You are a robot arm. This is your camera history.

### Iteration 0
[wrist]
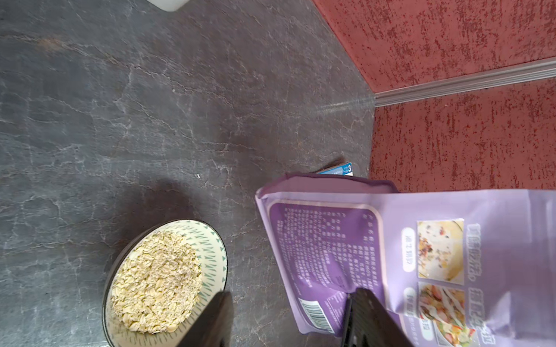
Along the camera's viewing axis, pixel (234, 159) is 0.374 m out.
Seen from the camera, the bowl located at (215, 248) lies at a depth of 0.287 m.

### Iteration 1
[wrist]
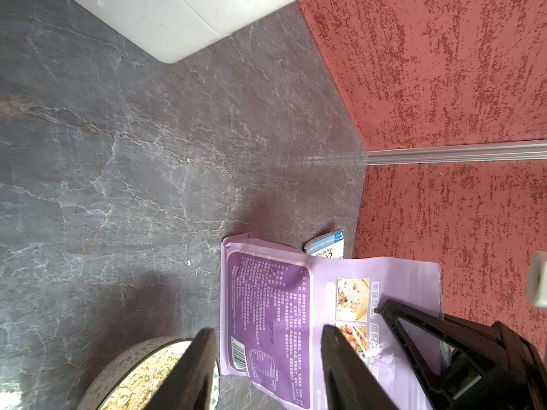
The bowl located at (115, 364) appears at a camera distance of 0.169 m.
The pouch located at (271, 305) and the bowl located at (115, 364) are 0.137 m apart.
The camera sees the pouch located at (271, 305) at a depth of 0.249 m.
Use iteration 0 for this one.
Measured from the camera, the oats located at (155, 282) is 0.243 m away.

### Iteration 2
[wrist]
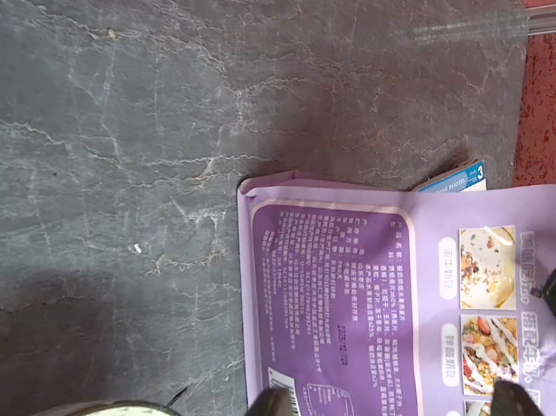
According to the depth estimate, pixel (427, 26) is 0.442 m from the camera.
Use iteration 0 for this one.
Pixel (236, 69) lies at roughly 0.376 m from the camera.
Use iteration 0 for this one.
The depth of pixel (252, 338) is 0.404 m.
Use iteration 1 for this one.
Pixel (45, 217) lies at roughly 0.161 m from the camera.
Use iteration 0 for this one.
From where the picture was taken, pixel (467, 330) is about 0.177 m away.
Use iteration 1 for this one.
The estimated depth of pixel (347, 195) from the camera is 0.646 m.
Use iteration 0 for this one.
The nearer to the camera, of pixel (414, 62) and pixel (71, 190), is pixel (71, 190).
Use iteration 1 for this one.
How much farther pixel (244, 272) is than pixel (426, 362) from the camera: 0.070 m.
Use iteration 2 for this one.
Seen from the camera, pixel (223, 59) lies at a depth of 0.287 m.
